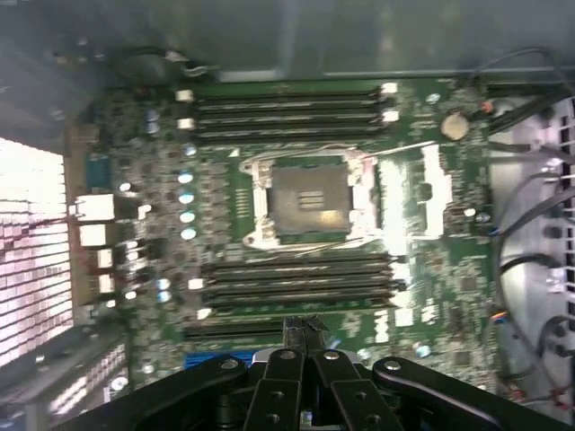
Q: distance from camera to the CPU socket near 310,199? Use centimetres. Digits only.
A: 26.7
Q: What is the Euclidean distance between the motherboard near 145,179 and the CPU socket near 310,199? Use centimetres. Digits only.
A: 12.5
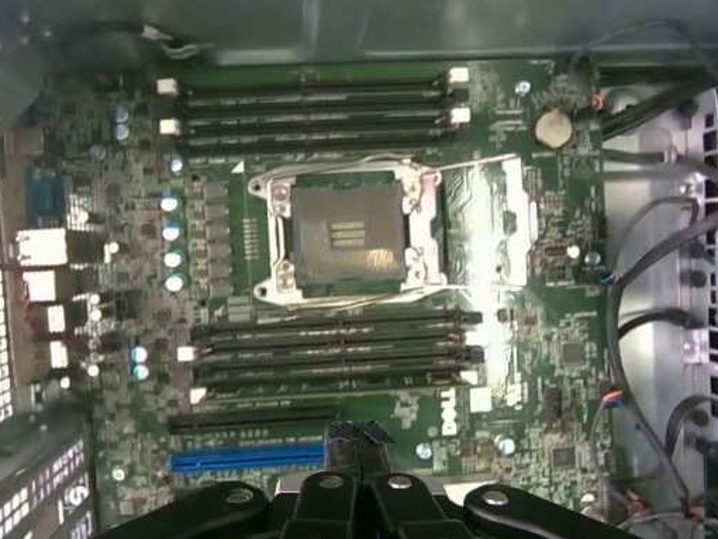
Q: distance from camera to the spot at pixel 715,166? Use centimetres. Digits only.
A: 31.6
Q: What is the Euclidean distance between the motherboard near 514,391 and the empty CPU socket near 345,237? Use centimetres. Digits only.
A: 12.7
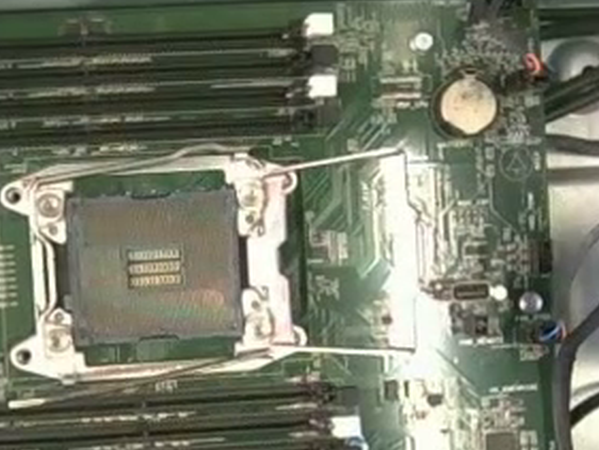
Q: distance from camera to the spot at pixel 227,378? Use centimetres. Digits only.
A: 29.0
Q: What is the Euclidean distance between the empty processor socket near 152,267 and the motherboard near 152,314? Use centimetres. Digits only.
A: 1.6
